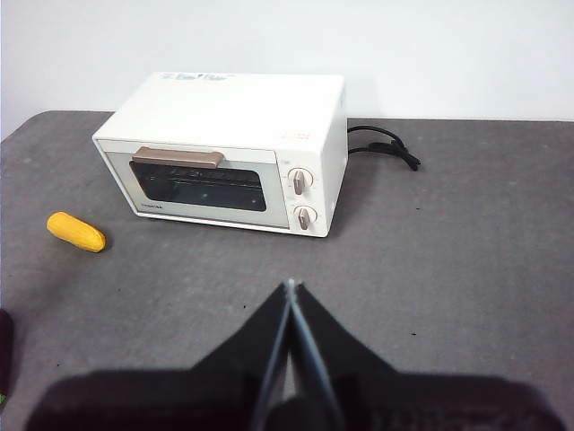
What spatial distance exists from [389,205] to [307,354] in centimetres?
66.0

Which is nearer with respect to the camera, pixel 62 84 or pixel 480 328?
pixel 480 328

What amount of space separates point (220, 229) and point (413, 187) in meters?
0.366

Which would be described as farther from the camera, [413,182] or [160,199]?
[413,182]

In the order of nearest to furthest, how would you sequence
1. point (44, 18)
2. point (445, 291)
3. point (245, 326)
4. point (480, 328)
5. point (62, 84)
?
point (245, 326)
point (480, 328)
point (445, 291)
point (44, 18)
point (62, 84)

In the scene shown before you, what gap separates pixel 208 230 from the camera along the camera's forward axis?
0.731m

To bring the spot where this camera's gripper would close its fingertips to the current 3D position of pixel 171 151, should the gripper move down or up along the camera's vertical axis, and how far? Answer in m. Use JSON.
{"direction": "up", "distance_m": 0.118}

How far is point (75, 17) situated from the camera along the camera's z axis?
89.8 cm

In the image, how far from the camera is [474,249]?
643 mm

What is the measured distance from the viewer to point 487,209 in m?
0.698

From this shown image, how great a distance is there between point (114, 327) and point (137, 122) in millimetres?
313

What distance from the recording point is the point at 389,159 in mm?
819

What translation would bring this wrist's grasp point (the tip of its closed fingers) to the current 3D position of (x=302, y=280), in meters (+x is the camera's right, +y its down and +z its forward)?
(0.014, 0.079, 0.502)

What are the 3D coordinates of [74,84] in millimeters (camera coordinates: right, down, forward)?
(-555, -328, 1030)

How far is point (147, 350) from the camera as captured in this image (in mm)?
579

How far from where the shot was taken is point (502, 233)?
0.659 meters

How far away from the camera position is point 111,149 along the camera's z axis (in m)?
0.626

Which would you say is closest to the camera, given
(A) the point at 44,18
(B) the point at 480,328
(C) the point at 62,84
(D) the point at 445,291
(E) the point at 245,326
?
(E) the point at 245,326

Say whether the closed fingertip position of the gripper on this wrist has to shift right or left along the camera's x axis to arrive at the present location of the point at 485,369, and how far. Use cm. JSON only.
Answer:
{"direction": "right", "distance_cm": 24.2}

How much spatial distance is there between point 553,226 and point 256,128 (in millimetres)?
500

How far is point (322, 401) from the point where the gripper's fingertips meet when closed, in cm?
5.5

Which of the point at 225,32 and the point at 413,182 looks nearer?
the point at 413,182

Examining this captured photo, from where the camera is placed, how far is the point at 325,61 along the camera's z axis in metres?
0.860

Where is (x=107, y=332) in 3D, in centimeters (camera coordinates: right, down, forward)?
(-27.9, 17.7, 60.6)

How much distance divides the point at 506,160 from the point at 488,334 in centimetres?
38.3

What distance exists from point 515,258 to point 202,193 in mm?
501

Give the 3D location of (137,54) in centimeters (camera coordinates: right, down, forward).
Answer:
(-35.9, -36.7, 93.4)
